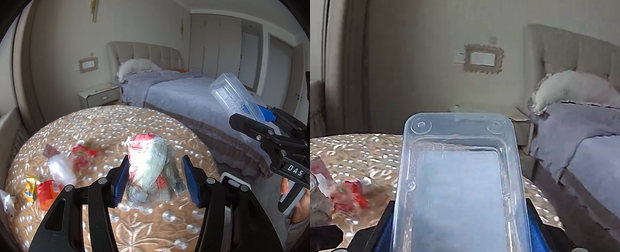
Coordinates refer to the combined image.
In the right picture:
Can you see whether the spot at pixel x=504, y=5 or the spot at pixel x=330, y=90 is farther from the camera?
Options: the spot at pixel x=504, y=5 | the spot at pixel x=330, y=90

the spot at pixel x=504, y=5

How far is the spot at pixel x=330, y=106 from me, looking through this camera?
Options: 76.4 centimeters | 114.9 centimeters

114.9 centimeters

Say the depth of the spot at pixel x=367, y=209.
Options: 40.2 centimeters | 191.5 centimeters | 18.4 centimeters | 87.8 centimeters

40.2 centimeters

